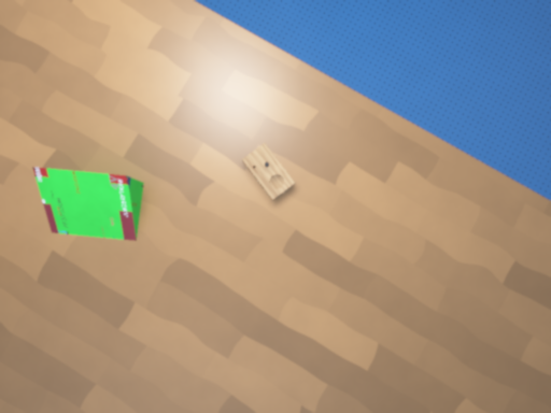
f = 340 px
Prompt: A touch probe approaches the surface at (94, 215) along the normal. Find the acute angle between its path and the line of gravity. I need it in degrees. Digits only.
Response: 34

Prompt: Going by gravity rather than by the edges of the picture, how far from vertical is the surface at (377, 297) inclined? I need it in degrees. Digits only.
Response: 90

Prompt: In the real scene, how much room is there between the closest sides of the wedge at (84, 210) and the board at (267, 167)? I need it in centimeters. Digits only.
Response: 14.2

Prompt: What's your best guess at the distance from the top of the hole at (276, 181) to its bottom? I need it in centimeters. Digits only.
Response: 0.6

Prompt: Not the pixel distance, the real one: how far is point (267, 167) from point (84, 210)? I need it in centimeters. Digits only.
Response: 25.0

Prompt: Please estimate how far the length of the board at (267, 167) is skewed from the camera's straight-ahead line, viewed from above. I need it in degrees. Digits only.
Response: 37

